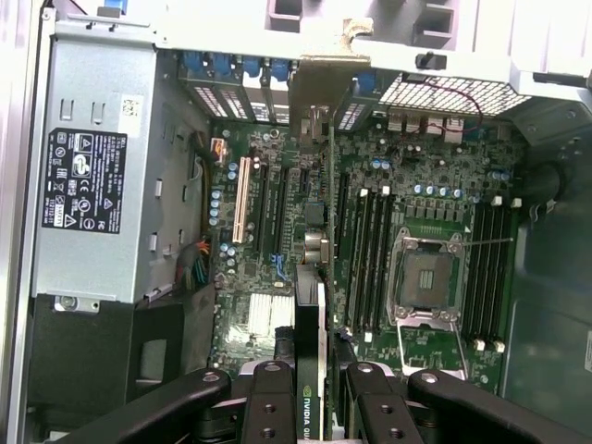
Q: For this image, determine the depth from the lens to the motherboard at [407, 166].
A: ~37.7 centimeters
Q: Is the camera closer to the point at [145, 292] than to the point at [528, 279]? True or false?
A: true
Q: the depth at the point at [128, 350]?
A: ~23.2 centimeters
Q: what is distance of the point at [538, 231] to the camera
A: ~35.0 centimeters
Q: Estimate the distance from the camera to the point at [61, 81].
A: ~23.0 centimeters
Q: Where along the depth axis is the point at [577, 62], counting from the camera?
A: ~39.3 centimeters
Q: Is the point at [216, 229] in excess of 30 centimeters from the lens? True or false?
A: true
